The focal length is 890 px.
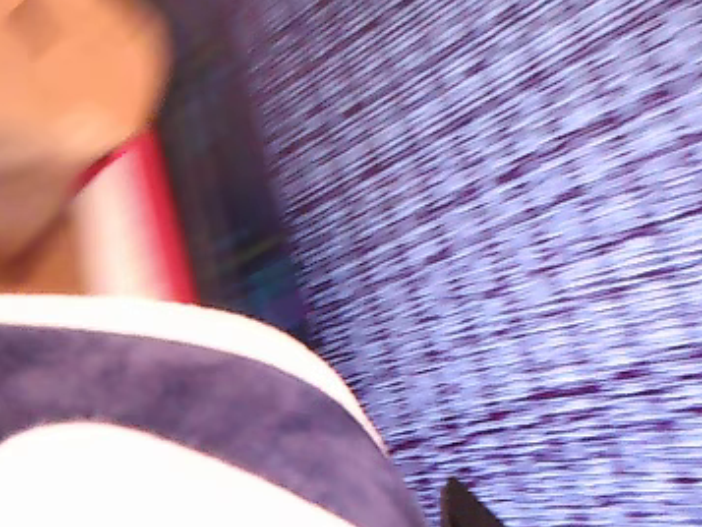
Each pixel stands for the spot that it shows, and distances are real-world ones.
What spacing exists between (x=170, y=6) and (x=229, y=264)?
0.376 feet

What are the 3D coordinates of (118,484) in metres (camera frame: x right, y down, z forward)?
(-0.019, 0.019, 0.075)

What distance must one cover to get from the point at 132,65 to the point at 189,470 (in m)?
0.29

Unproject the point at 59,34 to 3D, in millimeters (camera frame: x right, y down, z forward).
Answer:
(-113, -89, 359)

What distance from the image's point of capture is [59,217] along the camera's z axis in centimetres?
36.5

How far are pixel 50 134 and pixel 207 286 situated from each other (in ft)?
0.26

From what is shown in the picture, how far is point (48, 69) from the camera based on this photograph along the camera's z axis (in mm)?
348

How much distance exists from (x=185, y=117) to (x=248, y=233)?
0.194 ft

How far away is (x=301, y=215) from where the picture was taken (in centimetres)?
31.1

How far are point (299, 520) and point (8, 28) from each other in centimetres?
33.7

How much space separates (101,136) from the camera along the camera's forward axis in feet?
1.12

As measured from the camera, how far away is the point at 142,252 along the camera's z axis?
1.091ft

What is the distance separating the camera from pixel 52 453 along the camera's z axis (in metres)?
0.07

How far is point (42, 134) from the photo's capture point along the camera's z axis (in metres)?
0.33

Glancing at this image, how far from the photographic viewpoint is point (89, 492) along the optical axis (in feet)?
0.24

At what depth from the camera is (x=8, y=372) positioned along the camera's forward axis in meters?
0.08

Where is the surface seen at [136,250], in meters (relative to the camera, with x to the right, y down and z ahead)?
(-0.079, -0.005, 0.334)
